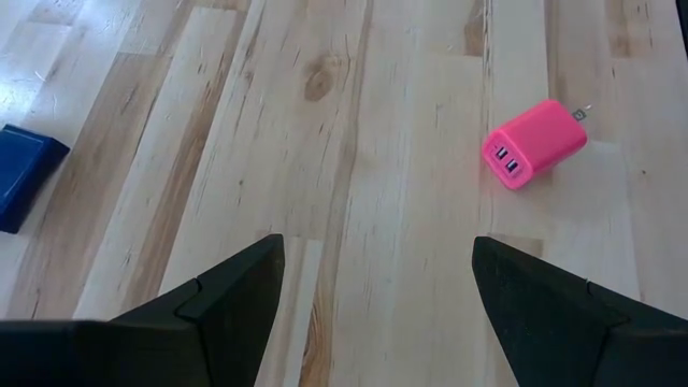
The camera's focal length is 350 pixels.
Please work out how wide the pink plug block located at x=543, y=135 is. Report lengths in cm. Digits only.
3.2
The pink plug block located at x=543, y=135 — depth (cm)? Digits only.
18.6
